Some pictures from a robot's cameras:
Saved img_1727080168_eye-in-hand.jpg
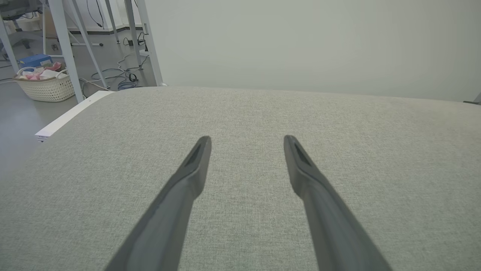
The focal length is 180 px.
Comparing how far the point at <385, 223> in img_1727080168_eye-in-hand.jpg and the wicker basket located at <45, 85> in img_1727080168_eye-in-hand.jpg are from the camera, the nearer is the point at <385, 223> in img_1727080168_eye-in-hand.jpg.
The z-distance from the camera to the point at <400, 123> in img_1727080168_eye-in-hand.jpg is 33 centimeters.
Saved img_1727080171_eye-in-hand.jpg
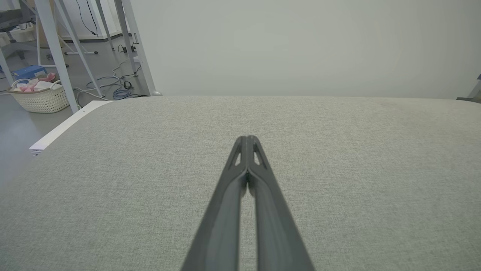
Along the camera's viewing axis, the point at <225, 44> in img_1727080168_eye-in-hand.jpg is 60 centimeters out.
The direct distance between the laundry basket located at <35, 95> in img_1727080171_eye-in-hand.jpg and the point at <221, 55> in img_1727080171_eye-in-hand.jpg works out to 117 centimeters.
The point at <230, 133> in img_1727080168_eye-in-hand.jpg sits 29 centimeters from the camera.
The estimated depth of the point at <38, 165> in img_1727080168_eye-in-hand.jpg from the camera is 24 centimeters.
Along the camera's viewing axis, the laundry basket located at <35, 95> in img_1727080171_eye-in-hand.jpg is 99 centimeters out.
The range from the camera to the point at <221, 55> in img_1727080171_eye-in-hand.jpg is 61 centimeters.
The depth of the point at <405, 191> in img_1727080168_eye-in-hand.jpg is 22 centimeters.
